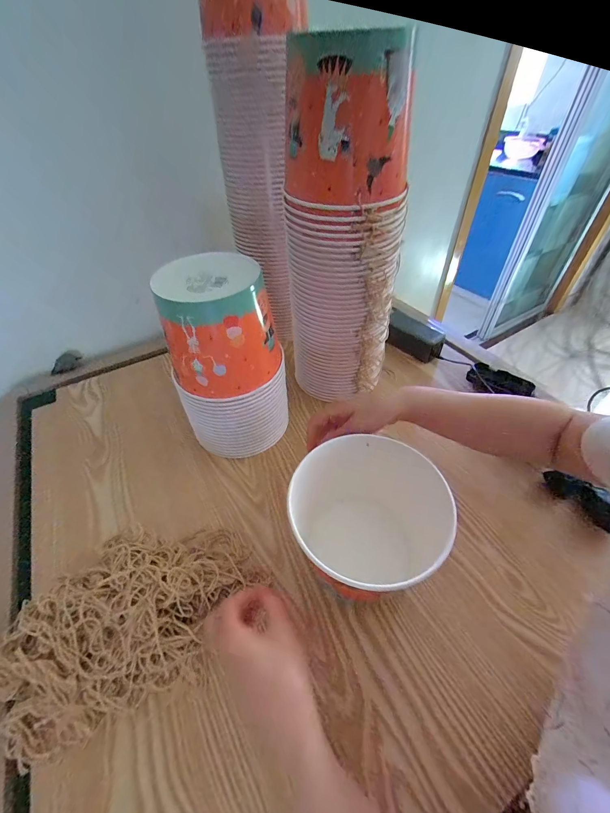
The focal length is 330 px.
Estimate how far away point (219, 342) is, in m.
0.413
